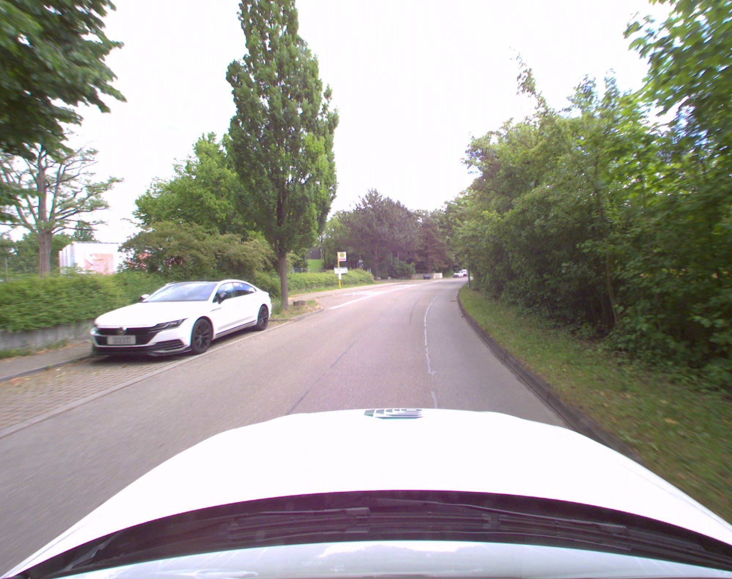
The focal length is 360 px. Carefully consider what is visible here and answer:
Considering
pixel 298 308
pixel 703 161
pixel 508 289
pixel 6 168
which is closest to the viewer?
pixel 703 161

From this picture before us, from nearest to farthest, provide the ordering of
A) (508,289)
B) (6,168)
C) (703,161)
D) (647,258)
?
(703,161) → (647,258) → (6,168) → (508,289)

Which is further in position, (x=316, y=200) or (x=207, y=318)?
(x=316, y=200)

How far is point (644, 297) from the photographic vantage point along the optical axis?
18.0 feet

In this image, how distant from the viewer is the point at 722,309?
13.1ft

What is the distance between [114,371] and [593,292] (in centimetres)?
942

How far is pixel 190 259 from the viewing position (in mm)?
13035

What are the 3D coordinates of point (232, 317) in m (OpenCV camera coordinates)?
(-2.96, 0.61, 8.22)

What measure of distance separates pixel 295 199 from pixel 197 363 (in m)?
7.49

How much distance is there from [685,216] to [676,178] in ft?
3.06

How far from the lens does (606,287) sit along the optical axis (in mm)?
7142

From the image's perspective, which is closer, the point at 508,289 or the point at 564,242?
the point at 564,242

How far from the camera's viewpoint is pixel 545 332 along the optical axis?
762cm

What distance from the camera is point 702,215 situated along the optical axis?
12.7 feet

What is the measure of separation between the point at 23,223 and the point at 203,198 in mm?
14001

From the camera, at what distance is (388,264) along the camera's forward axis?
197ft

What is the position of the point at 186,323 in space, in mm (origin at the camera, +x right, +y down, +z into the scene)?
(-3226, 597, 6707)

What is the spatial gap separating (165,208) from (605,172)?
24870mm

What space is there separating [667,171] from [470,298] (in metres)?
11.5

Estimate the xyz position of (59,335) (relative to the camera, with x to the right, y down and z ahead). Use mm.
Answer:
(-6445, 935, 7998)

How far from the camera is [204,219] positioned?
24.6 meters

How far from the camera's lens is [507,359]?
19.9ft

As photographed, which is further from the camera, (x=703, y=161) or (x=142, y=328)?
(x=142, y=328)
